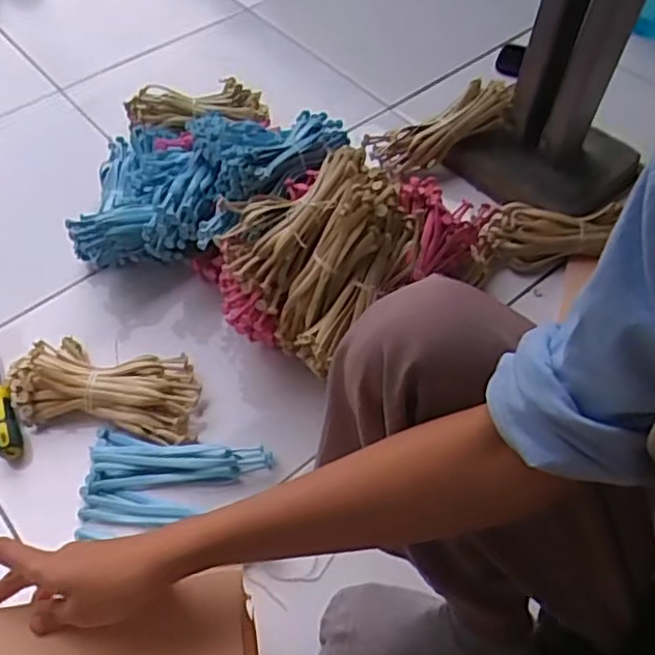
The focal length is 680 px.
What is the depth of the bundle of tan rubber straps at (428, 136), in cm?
99.0
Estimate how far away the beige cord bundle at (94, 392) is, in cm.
79.6
